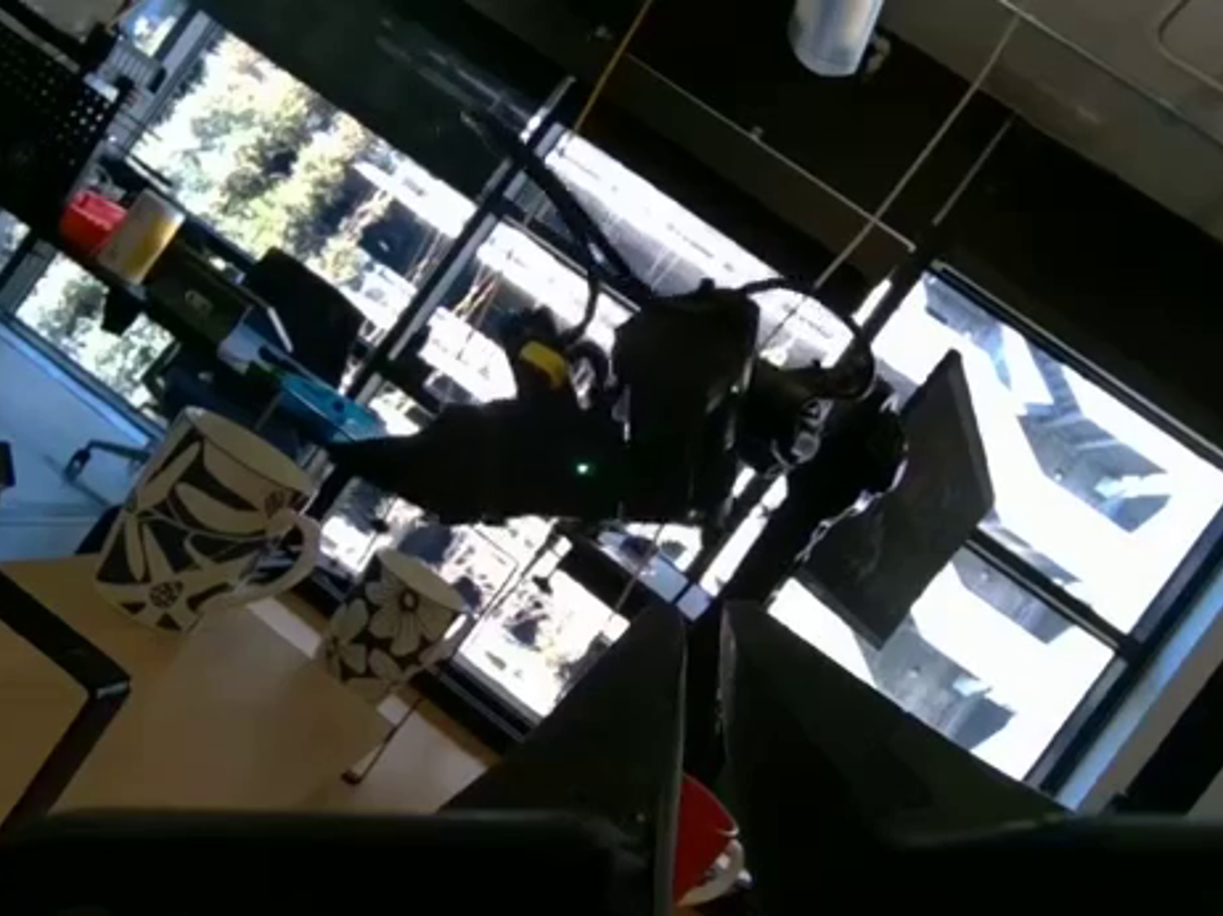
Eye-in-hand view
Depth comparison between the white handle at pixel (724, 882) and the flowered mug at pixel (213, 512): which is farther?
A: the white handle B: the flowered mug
A: the white handle
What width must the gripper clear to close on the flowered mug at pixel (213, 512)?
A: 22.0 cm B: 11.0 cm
B: 11.0 cm
